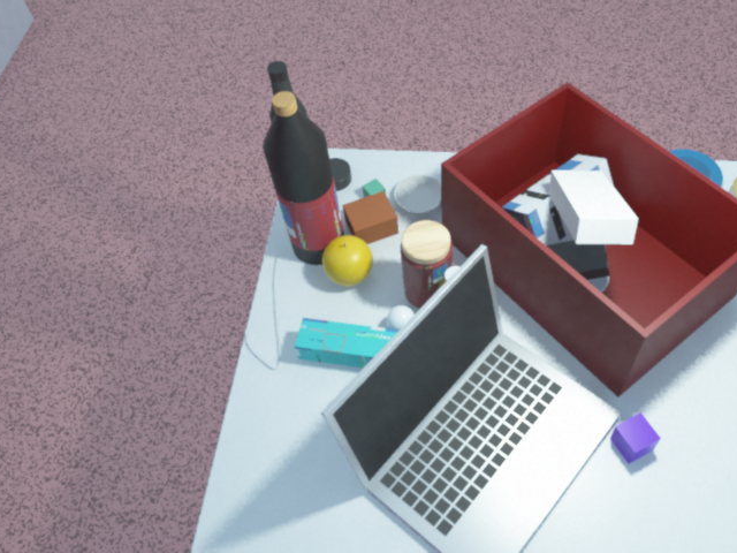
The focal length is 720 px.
Find out if the box at [340, 342] is farther than 54 centimetres from the camera
Yes or no?
yes

Say the depth of the bottle at [302, 180]. Roughly is fine. Don't use digits.
one hundred one centimetres

What's the camera's distance to the ball at [399, 317]? Roughly is fine. Don't use digits.
one hundred six centimetres

How far does the camera sit from pixel [541, 373]? Roughly is fine. Don't use digits.
one hundred one centimetres

How far do you reckon the bottle at [302, 180] is from pixel [99, 75]? Roughly is fine. Don't use digits.
one hundred seventy-three centimetres

Check whether the distance from the camera to pixel [540, 391] is below 59 centimetres. Yes or no?
no

What distance is pixel [171, 482] from the camera at? Roughly is fine. Don't use digits.
one hundred sixty-two centimetres

How far away does pixel [411, 247] sit from the point where this was shot? Roughly is fine. Don't use digits.
one hundred one centimetres

